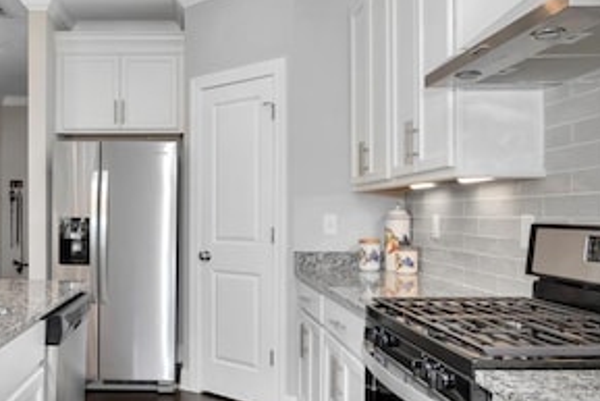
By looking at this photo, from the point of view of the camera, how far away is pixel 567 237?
1945mm

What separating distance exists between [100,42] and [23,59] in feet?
5.23

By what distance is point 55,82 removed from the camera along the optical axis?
13.6 ft

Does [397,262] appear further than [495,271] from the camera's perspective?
Yes

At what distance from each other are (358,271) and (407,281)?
0.47m

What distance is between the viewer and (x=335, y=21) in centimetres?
356

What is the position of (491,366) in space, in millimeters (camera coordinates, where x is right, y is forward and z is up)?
(358, 1267, -326)

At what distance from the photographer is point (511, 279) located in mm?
2352

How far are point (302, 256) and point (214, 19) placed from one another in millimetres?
1649

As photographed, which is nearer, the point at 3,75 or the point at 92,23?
the point at 92,23

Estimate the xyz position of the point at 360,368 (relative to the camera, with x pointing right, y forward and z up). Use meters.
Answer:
(0.19, 2.14, -0.58)

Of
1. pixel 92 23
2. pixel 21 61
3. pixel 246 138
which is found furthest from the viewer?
pixel 21 61

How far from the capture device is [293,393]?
135 inches

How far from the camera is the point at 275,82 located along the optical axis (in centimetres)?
356

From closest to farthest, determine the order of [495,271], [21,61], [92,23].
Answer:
[495,271], [92,23], [21,61]

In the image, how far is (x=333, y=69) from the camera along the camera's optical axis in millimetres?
3559

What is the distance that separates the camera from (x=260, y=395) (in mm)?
3544

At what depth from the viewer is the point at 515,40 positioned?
1562 mm

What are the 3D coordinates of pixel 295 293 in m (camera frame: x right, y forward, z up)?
(-0.05, 3.43, -0.53)

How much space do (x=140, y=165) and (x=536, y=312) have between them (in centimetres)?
263

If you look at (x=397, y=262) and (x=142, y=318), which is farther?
(x=142, y=318)

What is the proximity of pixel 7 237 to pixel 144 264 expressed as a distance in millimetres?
4171

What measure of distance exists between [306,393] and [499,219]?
132cm
